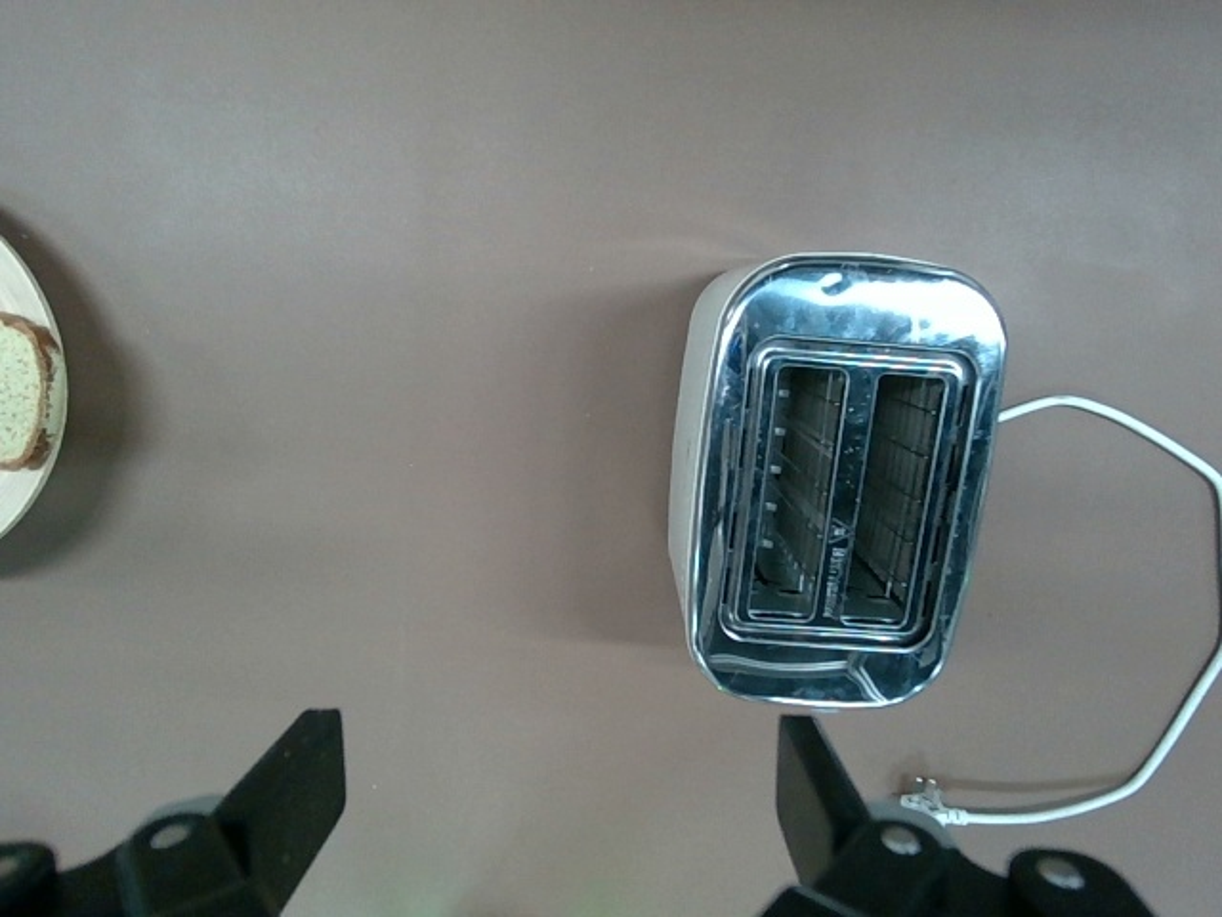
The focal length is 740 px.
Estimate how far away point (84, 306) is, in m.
0.543
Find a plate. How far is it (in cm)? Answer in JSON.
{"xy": [23, 300], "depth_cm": 51.4}
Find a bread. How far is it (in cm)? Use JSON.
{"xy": [31, 358], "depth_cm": 49.8}
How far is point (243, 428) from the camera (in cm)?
56.2
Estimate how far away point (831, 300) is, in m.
0.362
